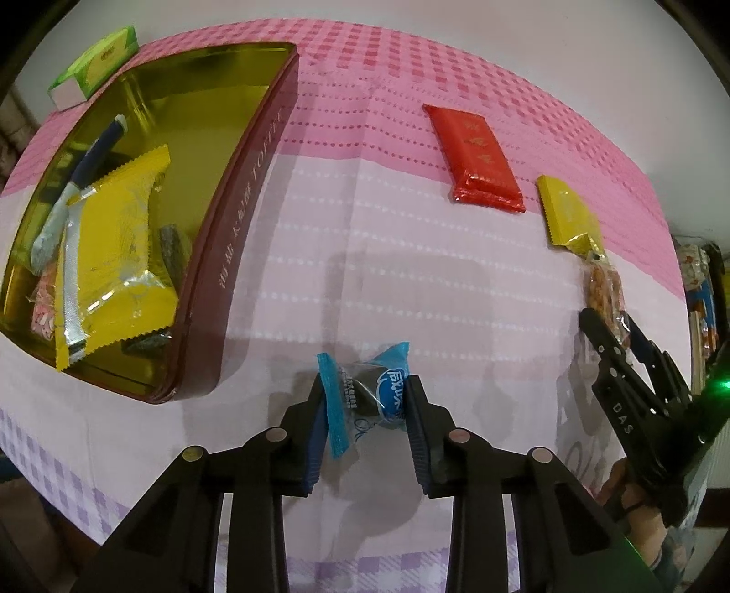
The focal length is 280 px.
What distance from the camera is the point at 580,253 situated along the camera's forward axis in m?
0.183

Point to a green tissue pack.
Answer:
(98, 59)

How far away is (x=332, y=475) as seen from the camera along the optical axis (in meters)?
0.122

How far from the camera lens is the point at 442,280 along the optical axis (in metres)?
0.156

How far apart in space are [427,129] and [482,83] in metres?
0.157

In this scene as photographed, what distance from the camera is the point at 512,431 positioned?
0.468ft

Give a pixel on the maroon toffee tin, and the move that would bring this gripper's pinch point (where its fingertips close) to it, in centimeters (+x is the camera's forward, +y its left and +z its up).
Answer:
[237,219], offset (-1.1, 6.1, 7.7)

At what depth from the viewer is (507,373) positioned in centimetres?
15.1

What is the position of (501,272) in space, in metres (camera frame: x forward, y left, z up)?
(0.165, -0.088, 0.023)

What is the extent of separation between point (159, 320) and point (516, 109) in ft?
1.216

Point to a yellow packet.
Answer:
(119, 256)

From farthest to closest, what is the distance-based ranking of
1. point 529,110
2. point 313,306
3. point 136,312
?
1. point 529,110
2. point 313,306
3. point 136,312

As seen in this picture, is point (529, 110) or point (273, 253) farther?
point (529, 110)

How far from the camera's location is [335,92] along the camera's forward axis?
0.594ft

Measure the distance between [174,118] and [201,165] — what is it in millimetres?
79

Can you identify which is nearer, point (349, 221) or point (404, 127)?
point (349, 221)

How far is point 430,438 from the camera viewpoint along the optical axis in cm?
7.8

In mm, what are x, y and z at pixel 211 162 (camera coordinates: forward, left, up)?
(147, 102, 97)

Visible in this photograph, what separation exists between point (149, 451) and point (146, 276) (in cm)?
9.9

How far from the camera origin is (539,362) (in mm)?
157

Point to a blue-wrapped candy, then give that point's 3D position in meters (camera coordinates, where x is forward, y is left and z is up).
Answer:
[370,392], at (0.109, -0.002, -0.034)
